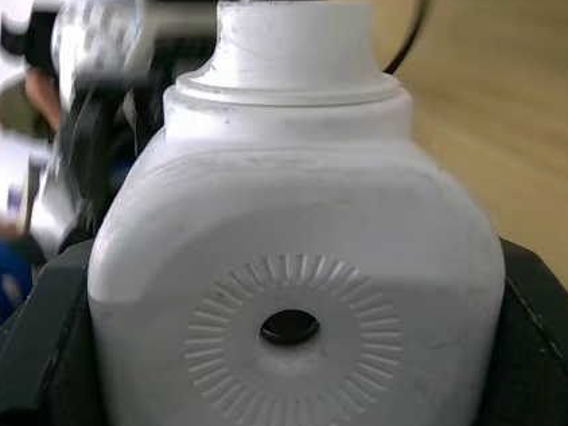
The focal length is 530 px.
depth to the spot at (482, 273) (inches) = 2.8
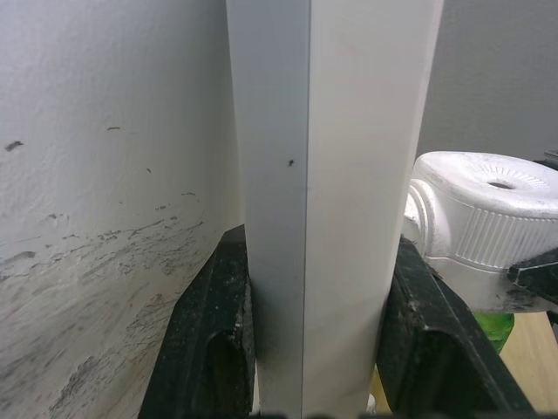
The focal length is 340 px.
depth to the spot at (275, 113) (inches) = 2.1
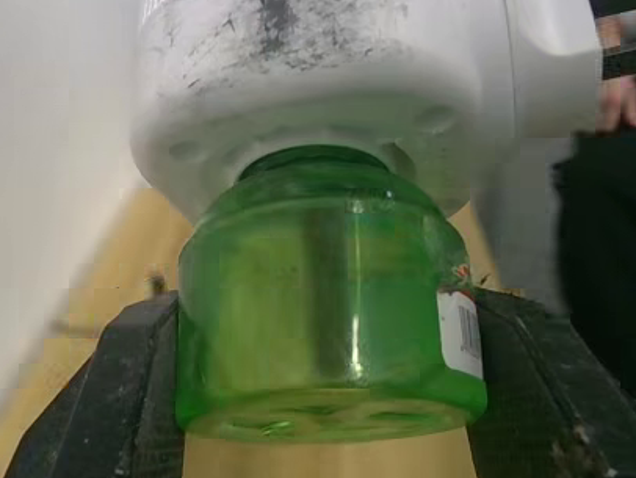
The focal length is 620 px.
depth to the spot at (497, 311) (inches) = 3.2
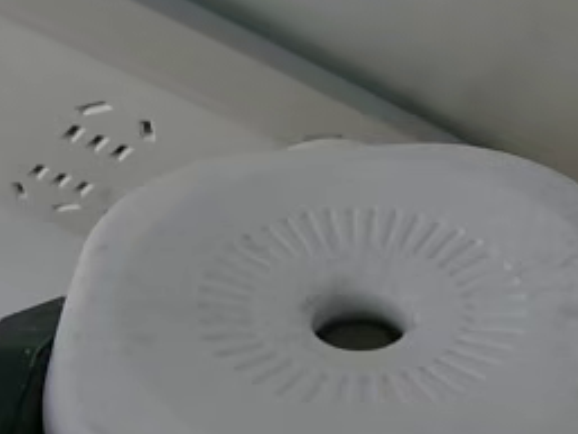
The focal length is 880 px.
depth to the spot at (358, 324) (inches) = 3.3
